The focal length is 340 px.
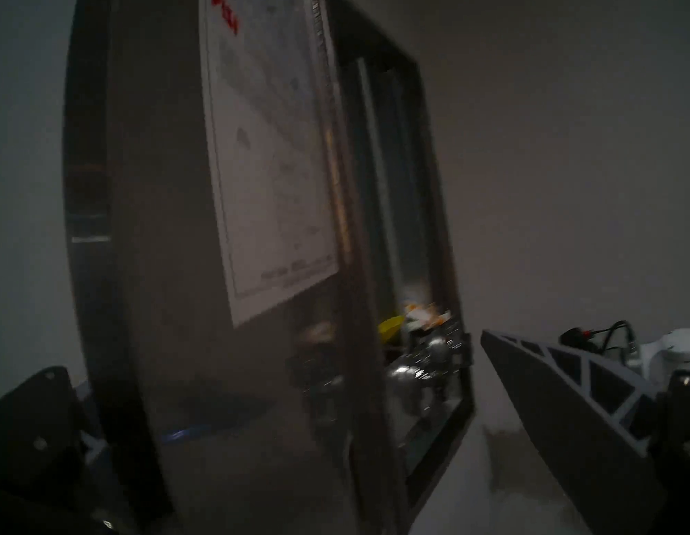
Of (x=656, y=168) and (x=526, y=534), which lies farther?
(x=526, y=534)

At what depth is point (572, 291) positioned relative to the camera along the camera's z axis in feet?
2.288

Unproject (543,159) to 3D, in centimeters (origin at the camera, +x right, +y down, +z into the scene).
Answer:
(43.8, -23.5, 67.4)

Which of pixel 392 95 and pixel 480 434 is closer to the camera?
pixel 392 95

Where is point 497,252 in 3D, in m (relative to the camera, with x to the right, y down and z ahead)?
(0.363, -0.033, 0.766)

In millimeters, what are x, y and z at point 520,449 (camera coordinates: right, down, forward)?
(419, 444, 747)

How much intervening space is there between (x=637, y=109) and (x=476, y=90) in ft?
1.152

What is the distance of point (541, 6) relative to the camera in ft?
1.967

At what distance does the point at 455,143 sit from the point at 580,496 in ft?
2.653

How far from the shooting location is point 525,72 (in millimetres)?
652

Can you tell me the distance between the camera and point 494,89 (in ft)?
2.272

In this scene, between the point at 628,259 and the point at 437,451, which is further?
the point at 628,259

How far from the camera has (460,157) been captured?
2.500 feet

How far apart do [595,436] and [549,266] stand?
77.5cm

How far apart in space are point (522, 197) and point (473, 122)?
0.211m

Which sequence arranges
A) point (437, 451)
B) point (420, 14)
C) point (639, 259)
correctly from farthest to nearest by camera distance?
point (420, 14)
point (639, 259)
point (437, 451)

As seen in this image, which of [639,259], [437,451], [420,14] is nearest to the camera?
[437,451]

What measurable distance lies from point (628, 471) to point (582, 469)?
1.4cm

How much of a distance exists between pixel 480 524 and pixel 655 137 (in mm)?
985

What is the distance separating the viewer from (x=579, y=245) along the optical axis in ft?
2.201

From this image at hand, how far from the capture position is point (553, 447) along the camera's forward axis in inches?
2.84

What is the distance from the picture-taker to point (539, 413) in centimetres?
7.8

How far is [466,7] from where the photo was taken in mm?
677
